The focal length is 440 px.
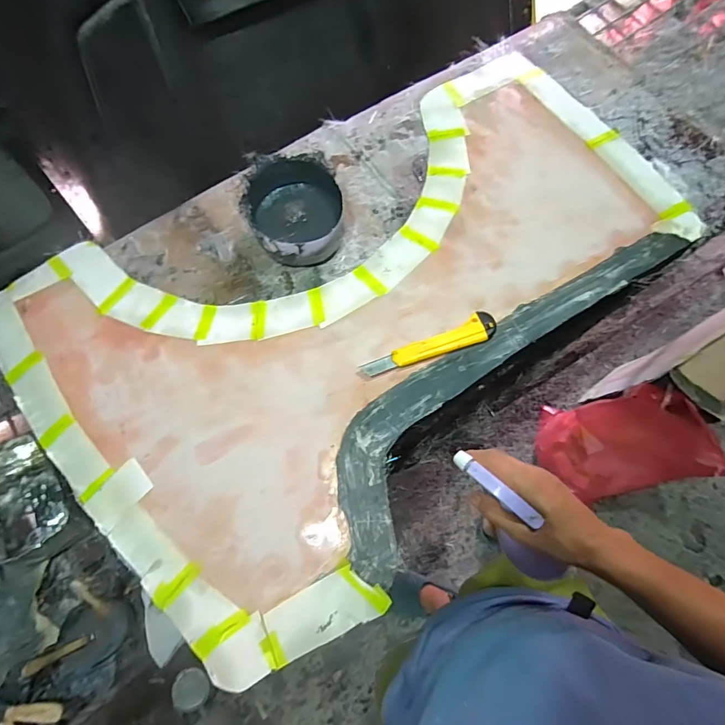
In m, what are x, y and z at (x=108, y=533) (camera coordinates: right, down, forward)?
(-0.294, 0.199, 0.517)

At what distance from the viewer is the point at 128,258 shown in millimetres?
850

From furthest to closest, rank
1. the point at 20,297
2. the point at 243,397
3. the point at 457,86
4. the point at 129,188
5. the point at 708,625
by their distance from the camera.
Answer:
the point at 129,188 > the point at 457,86 > the point at 20,297 > the point at 243,397 > the point at 708,625

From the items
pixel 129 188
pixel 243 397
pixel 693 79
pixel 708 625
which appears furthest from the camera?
pixel 129 188

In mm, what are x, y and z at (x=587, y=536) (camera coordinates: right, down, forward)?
(201, 155, 380)

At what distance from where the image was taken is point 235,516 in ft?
1.665

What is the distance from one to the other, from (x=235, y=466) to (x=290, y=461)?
6.5cm

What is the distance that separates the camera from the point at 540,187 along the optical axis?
629 mm

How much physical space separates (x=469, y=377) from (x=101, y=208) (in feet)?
4.213

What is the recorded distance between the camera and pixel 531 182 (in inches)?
24.95

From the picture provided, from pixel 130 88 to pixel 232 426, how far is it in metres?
1.169

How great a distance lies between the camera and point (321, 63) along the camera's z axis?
136.9cm

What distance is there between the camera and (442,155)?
26.48 inches

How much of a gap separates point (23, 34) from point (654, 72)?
4.562 feet

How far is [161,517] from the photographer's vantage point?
0.513 metres

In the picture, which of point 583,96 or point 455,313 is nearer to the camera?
point 455,313

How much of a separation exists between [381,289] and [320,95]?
1.123 m

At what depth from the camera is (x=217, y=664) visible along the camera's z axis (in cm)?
44.6

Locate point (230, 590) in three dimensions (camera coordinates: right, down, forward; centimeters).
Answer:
(-14.4, 25.0, 48.3)

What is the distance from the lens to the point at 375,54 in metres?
1.412

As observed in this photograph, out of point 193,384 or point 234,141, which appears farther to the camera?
point 234,141

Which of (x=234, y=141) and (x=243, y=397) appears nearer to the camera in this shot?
(x=243, y=397)

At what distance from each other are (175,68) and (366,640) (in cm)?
169.5
